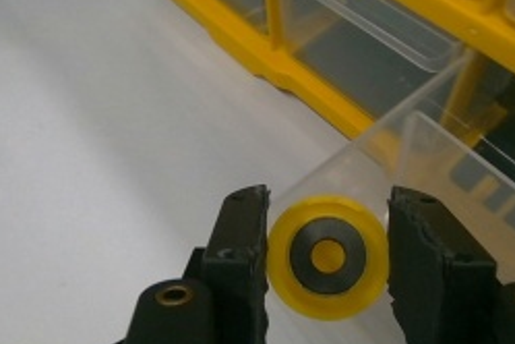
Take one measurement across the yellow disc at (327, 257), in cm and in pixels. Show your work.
True size ~ 2.5 cm
Edge pixels: (327, 195), (327, 320)
Size in pixels = 320 - 195 = 125 px
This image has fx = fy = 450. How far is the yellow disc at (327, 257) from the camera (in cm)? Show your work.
Depth = focal length * true size / size in pixels = 450 * 2.5 / 125 = 9.0 cm
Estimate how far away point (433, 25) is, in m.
0.172
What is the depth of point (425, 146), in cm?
16.8
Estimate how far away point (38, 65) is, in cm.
32.6
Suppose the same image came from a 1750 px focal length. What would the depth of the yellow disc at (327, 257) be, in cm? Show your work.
Depth = focal length * true size / size in pixels = 1750 * 2.5 / 125 = 35.0 cm
